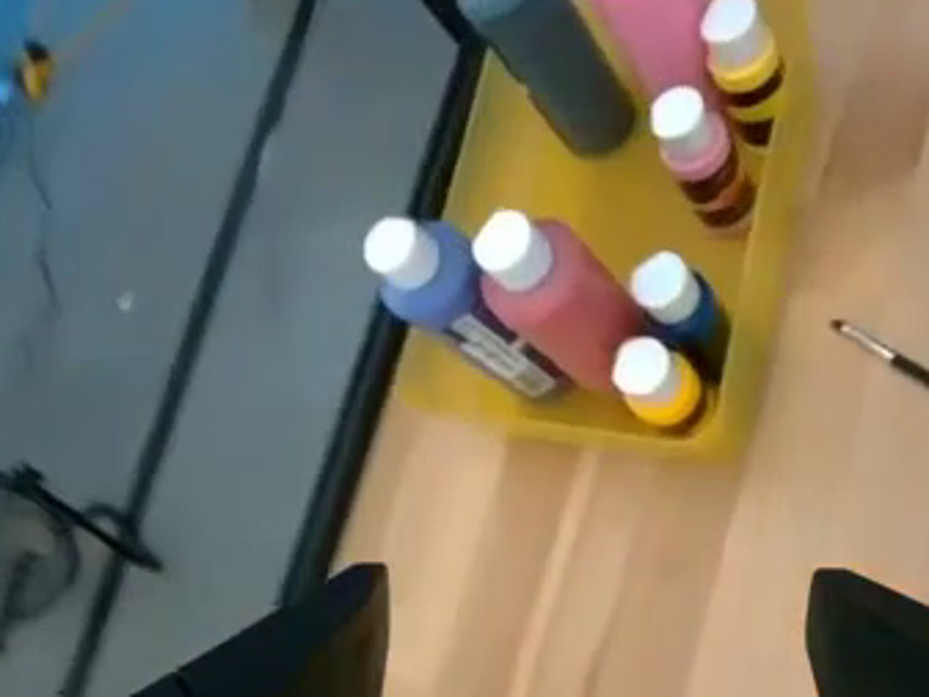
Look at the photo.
Q1. If the photo were rotated 90 degrees clockwise, would the yellow-ochre paint bottle at (745, 67) appear above or below the white cap at (514, 252)?
A1. below

Q2. Turning the camera which way, right or left, would fail to move the yellow-ochre paint bottle at (745, 67) toward the centre of the frame?
A2. left

Q3. In image coordinates where y increases downward, which object has the bigger y value: the white cap at (514, 252) or the yellow-ochre paint bottle at (745, 67)?
A3. the white cap

